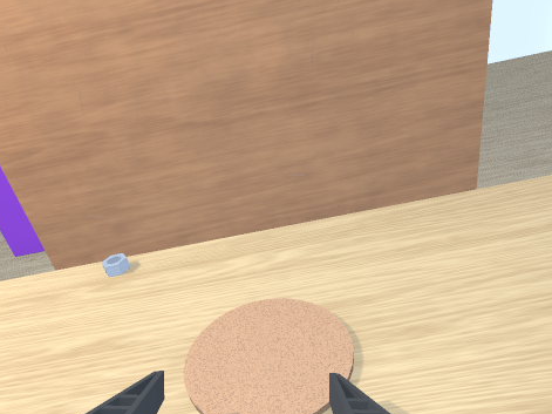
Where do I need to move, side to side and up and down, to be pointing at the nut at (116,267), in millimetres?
left: 116, then up: 32
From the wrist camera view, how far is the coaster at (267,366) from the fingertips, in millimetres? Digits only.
29
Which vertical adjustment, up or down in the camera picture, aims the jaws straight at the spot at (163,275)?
up
